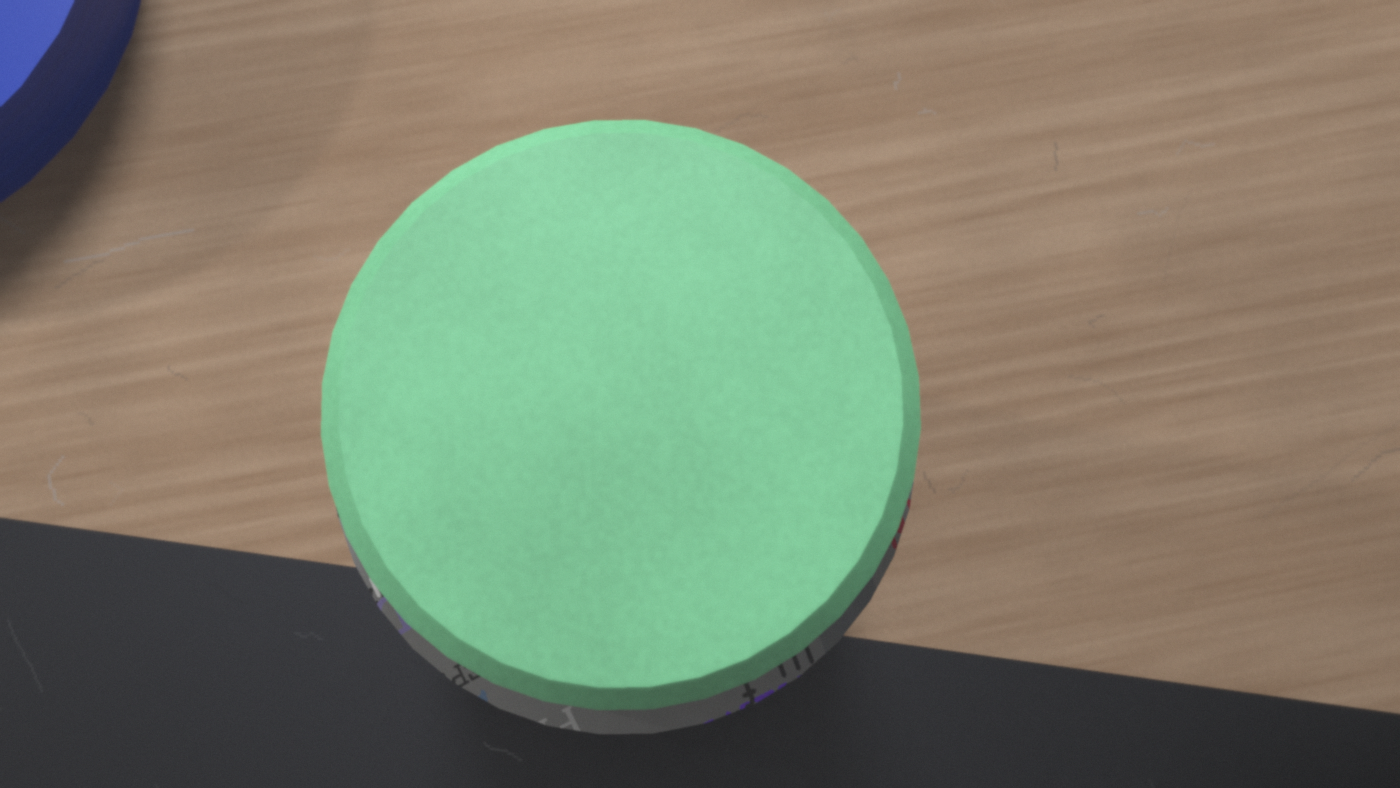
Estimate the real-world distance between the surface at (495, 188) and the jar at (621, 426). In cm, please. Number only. 2.6
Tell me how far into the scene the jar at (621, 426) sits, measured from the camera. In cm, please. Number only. 15.8
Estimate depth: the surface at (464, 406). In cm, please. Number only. 15.8
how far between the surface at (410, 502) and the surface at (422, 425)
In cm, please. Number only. 0.7
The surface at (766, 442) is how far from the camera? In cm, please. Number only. 15.9
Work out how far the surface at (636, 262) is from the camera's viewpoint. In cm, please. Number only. 16.1
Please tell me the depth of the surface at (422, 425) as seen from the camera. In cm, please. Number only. 15.8
